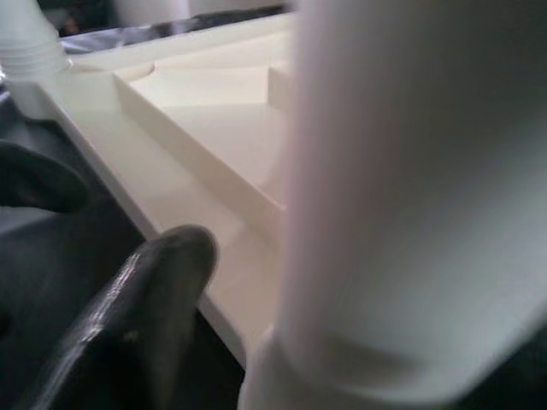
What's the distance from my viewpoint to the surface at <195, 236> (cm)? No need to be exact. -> 10 centimetres
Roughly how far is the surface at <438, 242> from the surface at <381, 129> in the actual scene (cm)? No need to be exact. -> 3 centimetres
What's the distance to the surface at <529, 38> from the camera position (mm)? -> 74 millimetres
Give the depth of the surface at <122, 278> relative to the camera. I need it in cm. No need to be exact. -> 7 centimetres
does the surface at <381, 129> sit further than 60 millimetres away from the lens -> Yes
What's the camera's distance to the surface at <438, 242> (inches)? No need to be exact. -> 3 inches
